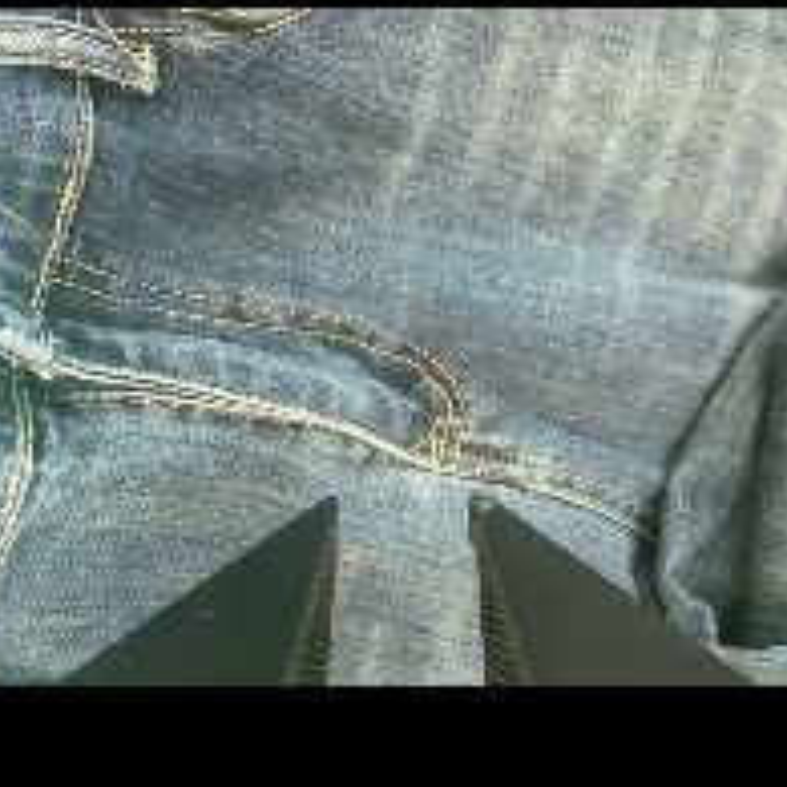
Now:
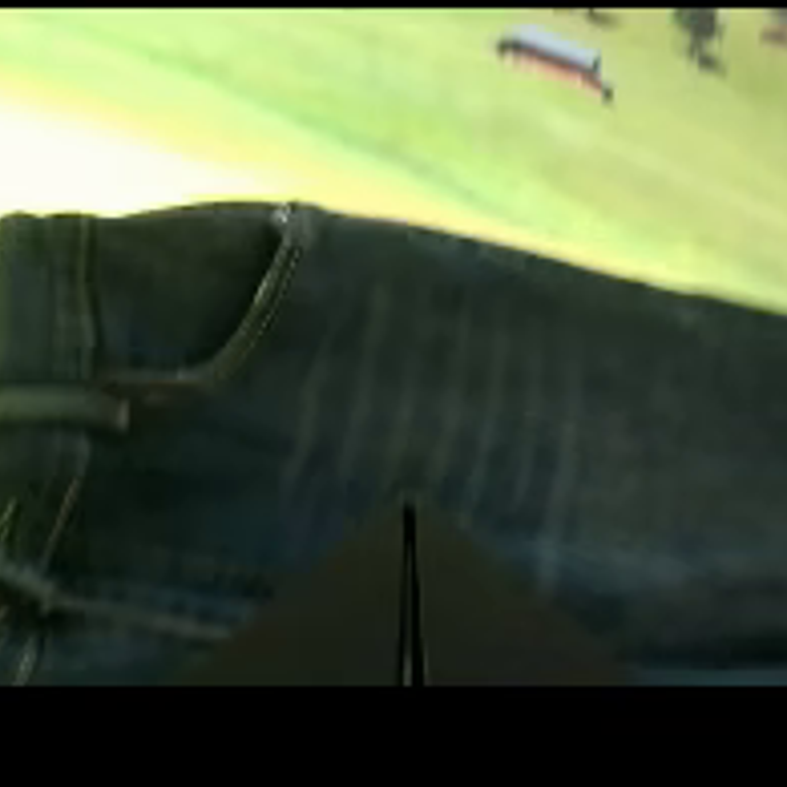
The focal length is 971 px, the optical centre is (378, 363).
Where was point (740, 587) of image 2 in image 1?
out of view
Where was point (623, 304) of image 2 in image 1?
out of view
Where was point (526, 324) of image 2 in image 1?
out of view
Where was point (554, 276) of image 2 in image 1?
out of view
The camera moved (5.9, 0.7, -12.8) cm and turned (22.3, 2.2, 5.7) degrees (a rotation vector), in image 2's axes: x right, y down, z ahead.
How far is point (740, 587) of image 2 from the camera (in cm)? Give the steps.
In image 1: out of view, so can't triangulate
Estimated depth ≈ 47.5 cm
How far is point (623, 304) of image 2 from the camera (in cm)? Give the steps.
In image 1: out of view, so can't triangulate
Estimated depth ≈ 50.4 cm
